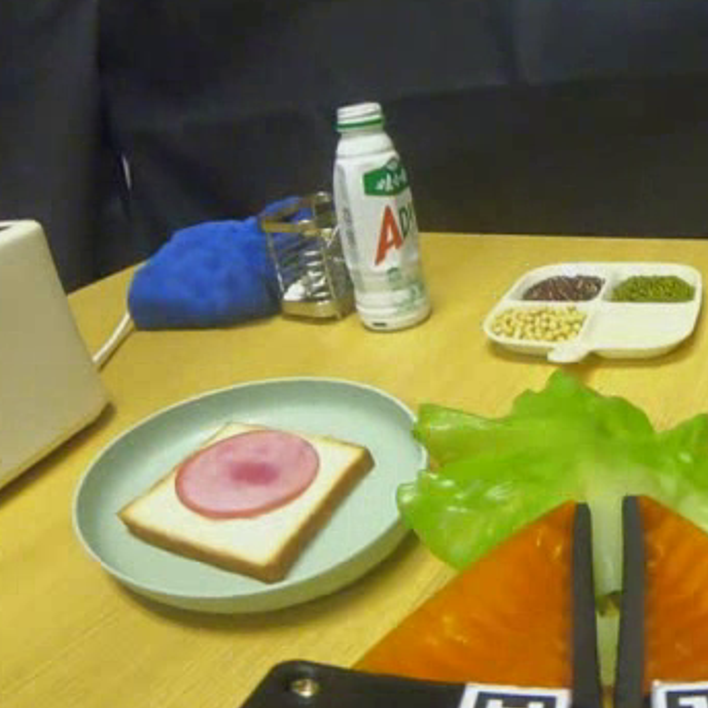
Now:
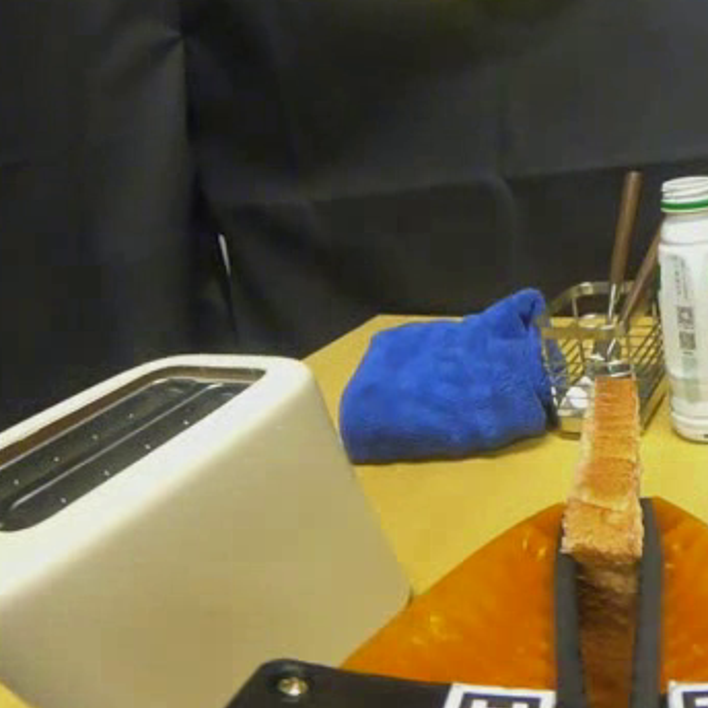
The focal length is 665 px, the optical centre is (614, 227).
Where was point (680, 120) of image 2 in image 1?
[451, 58]
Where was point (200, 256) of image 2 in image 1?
[105, 174]
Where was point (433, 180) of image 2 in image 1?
[269, 108]
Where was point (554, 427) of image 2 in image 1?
[279, 309]
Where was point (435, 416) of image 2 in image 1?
[188, 292]
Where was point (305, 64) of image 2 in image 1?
[184, 10]
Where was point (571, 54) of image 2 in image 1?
[372, 1]
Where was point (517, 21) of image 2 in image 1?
out of view
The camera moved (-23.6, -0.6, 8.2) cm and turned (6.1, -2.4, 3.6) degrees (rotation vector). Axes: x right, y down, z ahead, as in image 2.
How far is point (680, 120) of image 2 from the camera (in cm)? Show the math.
Match in image 1: (451, 58)
Lens distortion: too large to triangulate
Estimated depth ≈ 67.0 cm
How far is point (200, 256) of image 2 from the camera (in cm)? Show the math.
Match in image 1: (105, 174)
Lens distortion: too large to triangulate
Estimated depth ≈ 88.8 cm
